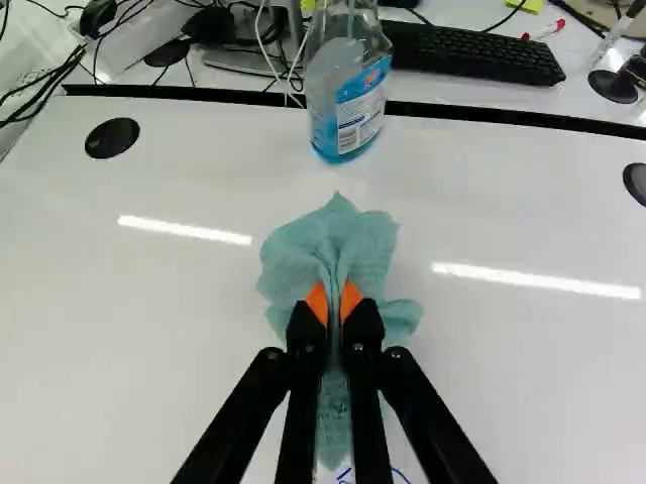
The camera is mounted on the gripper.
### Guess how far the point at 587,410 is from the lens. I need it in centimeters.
approx. 23.1 cm

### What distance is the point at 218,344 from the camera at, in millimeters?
approx. 261 mm

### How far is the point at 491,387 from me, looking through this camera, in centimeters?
approx. 24.1 cm

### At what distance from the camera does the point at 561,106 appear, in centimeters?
approx. 38.6 cm

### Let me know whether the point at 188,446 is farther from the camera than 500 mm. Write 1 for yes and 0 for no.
0

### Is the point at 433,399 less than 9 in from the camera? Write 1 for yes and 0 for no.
1

